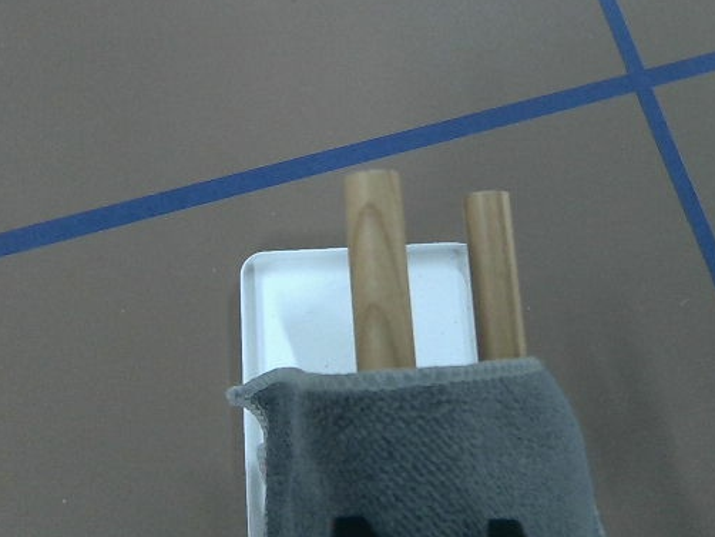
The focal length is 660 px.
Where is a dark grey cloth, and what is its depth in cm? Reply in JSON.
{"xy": [430, 453], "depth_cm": 12.8}
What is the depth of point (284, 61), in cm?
30.9
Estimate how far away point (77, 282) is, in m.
0.27
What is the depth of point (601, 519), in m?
0.29
